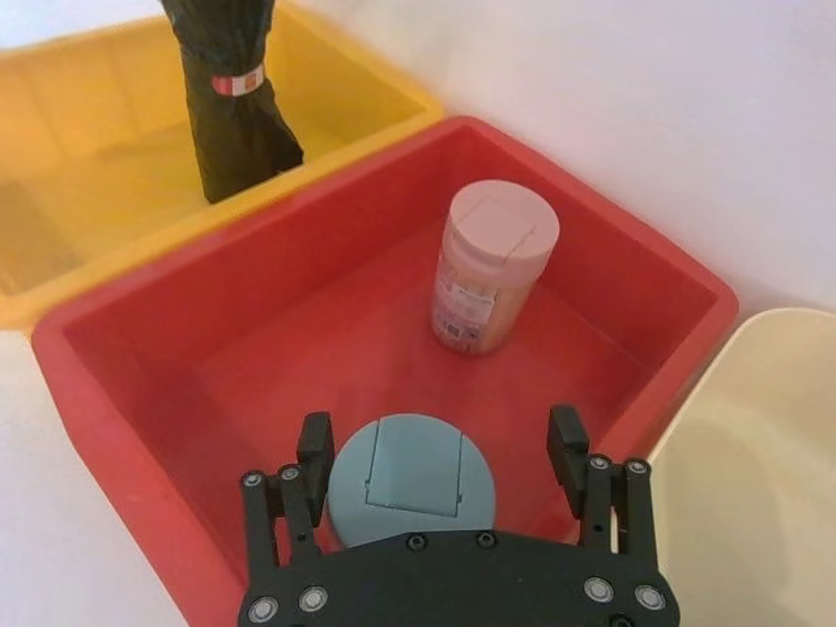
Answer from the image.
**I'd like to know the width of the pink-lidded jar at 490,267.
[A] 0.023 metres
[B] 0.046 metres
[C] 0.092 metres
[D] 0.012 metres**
B

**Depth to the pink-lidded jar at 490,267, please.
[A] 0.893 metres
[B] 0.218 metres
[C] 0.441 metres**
B

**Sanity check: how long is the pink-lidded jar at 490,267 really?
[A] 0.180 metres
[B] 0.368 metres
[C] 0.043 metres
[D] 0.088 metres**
D

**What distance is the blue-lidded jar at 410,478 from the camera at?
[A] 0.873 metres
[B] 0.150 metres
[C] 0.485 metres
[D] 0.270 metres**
B

